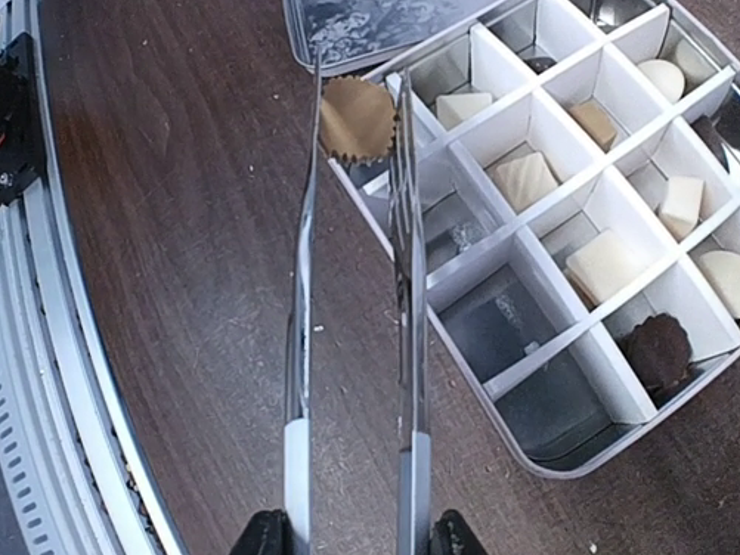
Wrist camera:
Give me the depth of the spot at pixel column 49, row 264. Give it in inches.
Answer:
11.8 in.
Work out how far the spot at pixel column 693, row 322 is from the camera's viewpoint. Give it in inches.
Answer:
6.8 in.
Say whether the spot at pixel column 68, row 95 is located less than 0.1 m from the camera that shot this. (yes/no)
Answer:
No.
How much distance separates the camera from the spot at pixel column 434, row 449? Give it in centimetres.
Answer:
21.9 cm.
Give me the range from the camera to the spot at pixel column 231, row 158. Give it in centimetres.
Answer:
28.3 cm.
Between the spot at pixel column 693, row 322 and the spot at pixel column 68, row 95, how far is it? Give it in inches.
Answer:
17.6 in.
